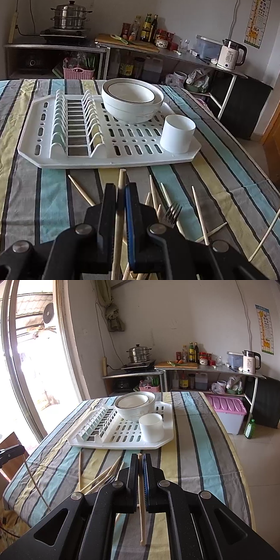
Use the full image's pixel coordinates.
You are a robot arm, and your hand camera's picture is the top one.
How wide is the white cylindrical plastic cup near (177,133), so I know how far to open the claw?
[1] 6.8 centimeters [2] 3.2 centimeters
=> 1
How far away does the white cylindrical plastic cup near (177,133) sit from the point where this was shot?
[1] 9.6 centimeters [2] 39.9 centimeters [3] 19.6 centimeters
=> 2
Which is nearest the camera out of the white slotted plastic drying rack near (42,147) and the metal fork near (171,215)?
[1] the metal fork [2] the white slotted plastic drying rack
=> 1
